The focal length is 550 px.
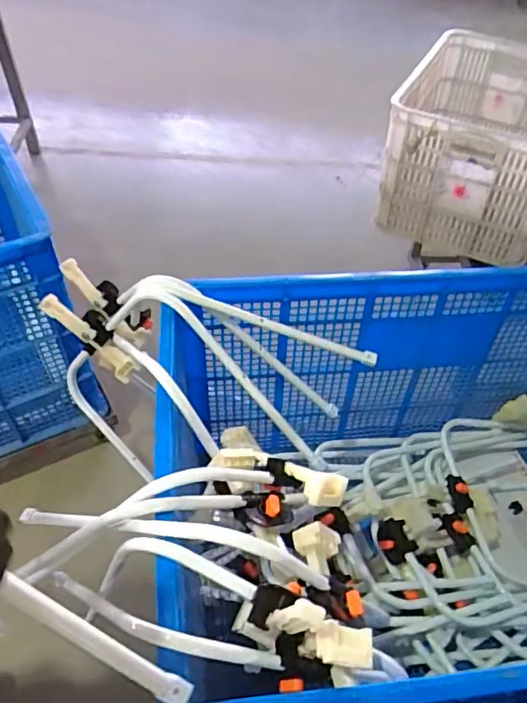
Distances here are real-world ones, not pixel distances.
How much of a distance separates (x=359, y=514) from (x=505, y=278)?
547 millimetres

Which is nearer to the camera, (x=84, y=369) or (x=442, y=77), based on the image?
(x=84, y=369)

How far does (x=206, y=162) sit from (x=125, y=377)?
71.56 inches

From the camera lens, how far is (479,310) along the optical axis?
108.7 centimetres

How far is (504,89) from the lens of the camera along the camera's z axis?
1.675m

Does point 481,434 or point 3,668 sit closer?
point 3,668

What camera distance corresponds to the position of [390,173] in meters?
1.450

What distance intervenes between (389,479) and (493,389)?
330mm

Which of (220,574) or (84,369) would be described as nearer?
(220,574)

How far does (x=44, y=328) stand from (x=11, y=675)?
716 mm

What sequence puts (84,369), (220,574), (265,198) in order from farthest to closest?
(265,198) > (84,369) > (220,574)

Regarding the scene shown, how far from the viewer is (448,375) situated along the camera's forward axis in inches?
48.56

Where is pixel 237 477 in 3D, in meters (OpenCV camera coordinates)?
(-0.034, 0.166, 0.716)

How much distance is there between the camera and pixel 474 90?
170.4 cm

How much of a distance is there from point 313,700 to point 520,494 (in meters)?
0.981

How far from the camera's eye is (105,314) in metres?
1.080

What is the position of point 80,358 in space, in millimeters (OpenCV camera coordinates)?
(-367, 16, 1120)

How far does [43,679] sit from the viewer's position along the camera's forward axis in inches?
44.10

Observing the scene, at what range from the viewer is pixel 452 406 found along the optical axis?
1331 mm

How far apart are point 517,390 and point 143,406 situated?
98.7 cm

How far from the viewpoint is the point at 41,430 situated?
137.6cm

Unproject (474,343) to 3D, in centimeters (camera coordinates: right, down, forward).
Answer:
(45.5, -1.7, 116.2)

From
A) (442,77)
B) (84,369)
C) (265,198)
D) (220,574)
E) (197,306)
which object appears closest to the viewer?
(220,574)
